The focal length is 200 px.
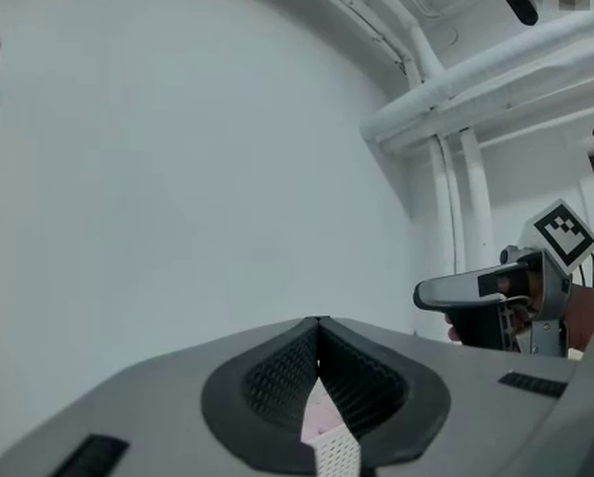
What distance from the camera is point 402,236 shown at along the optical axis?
1125 millimetres

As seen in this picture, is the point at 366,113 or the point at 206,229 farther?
the point at 366,113

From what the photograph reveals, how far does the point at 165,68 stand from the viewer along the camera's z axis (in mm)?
505

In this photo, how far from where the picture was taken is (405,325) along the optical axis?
3.564 ft

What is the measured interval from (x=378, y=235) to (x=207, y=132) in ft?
2.89

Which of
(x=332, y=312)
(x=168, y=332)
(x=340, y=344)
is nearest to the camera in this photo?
(x=340, y=344)

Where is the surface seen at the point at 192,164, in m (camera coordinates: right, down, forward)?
(-0.319, -0.217, 0.566)

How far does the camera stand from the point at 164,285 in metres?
0.51

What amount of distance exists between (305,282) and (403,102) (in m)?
0.97

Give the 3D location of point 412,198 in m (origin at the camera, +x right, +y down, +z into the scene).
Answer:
(0.769, -0.260, 1.221)

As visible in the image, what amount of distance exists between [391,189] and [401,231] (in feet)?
0.85

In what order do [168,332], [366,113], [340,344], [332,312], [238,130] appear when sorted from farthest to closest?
[366,113] → [332,312] → [238,130] → [168,332] → [340,344]

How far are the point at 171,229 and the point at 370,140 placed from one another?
1071 millimetres

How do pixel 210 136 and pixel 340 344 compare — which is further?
pixel 210 136

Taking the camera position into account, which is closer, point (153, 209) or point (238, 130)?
point (153, 209)

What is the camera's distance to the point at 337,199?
0.86 m

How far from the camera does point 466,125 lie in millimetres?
730

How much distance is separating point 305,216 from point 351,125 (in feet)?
2.00

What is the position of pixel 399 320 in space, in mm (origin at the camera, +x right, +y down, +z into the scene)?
(579, 483, 1058)

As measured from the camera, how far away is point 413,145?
3.527 ft

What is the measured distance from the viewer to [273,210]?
0.70m

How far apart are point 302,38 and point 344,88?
0.38 meters

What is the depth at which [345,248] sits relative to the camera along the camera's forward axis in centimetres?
87.0
